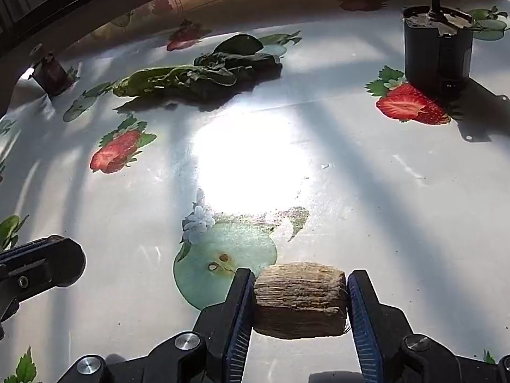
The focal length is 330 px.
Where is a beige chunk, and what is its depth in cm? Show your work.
Location: (298, 297)
Edges: (300, 262), (300, 338)
Apparent size = 338 - 262 = 76 px
Actual size ≈ 2.5 cm
Depth = focal length * actual size / apparent size = 330 * 2.5 / 76 = 10.9 cm
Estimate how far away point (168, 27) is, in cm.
47.1
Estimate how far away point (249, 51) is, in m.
0.325
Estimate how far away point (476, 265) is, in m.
0.144
